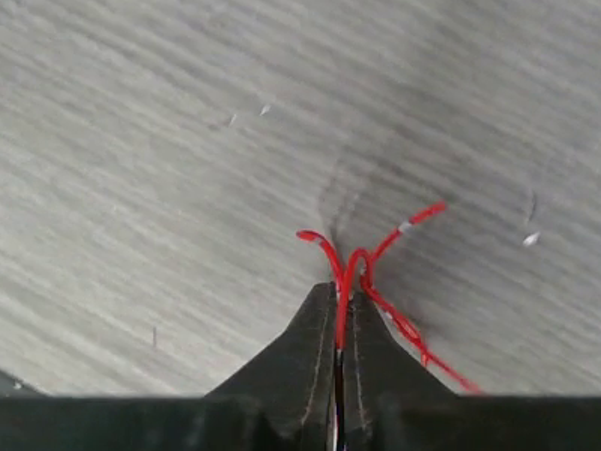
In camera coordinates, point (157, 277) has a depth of 16.9 cm.
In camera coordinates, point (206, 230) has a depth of 15.8 cm.
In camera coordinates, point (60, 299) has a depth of 18.2 cm.
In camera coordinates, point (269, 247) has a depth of 15.4 cm.
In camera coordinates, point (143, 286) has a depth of 17.1 cm.
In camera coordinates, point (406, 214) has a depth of 14.0 cm.
